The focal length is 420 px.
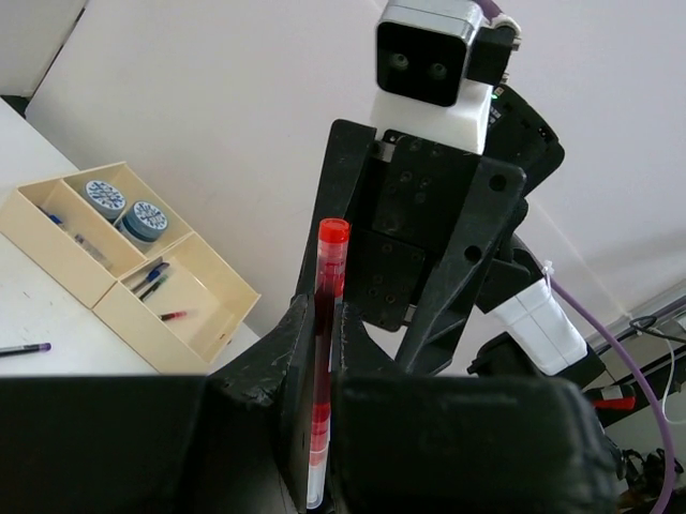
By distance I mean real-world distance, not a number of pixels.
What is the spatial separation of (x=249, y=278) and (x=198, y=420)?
32.50 inches

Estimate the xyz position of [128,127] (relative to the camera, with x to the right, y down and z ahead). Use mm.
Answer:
(-389, -241, 756)

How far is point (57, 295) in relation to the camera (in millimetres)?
549

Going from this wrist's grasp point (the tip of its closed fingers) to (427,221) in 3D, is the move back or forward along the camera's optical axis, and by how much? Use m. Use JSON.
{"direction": "forward", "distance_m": 0.060}

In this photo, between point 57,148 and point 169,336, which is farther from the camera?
point 57,148

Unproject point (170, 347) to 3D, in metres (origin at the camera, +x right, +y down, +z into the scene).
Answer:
(-0.235, 0.118, 0.573)

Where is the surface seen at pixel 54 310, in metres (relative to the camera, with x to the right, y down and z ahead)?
(-0.368, 0.063, 0.531)

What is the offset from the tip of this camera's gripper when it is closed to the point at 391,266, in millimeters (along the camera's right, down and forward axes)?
(31, -14, 71)

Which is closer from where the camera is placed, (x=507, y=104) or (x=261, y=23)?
(x=507, y=104)

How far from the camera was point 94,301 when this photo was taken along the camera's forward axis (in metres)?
0.563

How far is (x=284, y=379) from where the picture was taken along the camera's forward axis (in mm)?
76

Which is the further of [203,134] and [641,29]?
[203,134]

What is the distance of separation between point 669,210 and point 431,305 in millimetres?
715

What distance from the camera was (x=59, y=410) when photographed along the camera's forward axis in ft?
0.105

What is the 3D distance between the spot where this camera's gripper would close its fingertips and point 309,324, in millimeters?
34

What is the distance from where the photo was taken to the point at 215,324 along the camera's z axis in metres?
0.742

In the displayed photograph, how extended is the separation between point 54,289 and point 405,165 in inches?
21.38

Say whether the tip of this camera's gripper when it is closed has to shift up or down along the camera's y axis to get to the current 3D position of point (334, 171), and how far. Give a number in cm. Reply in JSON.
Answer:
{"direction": "up", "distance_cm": 5.8}

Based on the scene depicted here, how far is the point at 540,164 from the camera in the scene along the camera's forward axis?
0.889ft

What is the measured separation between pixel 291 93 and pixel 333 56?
0.302ft

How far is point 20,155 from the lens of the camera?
2.139 ft

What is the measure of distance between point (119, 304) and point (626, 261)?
806mm

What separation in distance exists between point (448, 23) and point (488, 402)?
0.601 ft

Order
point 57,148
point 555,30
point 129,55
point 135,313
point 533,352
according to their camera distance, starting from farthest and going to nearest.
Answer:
point 57,148 → point 129,55 → point 555,30 → point 135,313 → point 533,352

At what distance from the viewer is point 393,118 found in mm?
214

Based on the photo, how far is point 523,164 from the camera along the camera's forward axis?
259 mm

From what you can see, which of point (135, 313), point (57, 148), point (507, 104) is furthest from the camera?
point (57, 148)
